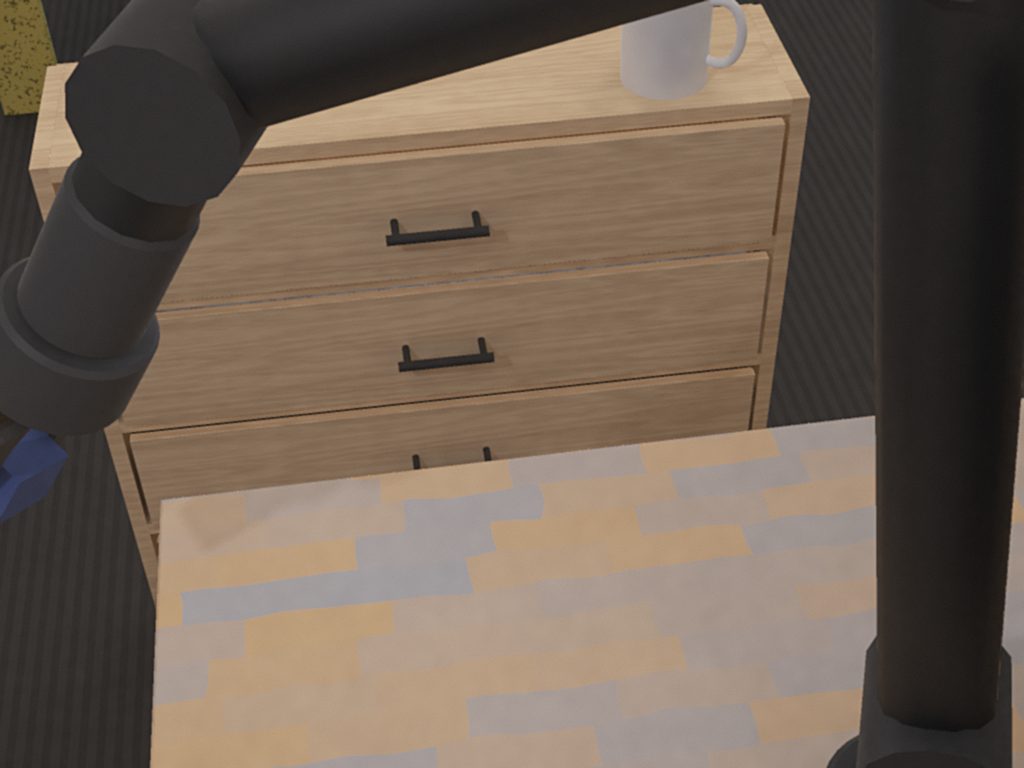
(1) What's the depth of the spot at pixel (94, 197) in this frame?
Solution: 25 inches
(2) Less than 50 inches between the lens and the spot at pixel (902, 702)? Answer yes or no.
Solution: Yes
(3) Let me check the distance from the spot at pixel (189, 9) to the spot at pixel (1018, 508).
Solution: 26 inches
